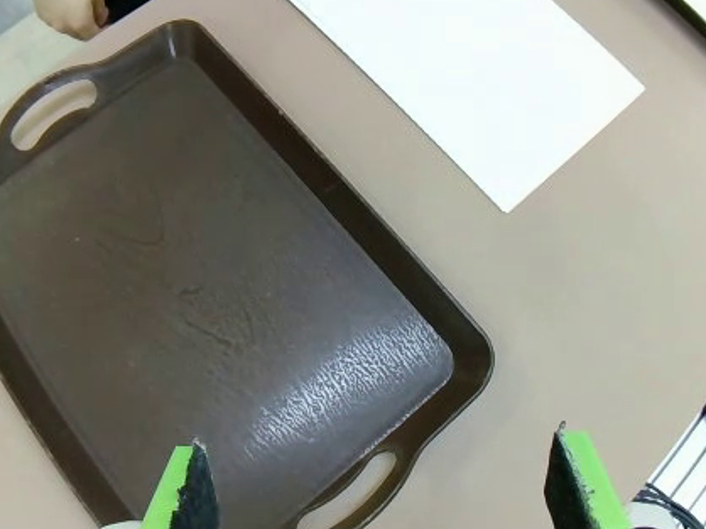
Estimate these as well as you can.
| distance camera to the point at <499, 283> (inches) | 18.1 |
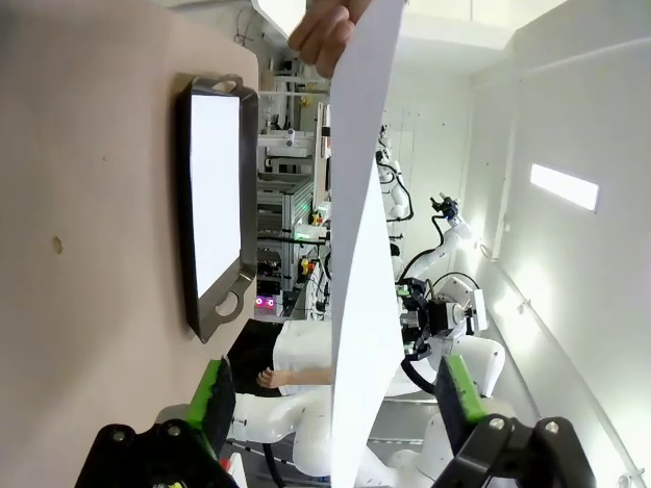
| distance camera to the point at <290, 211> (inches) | 88.8 |
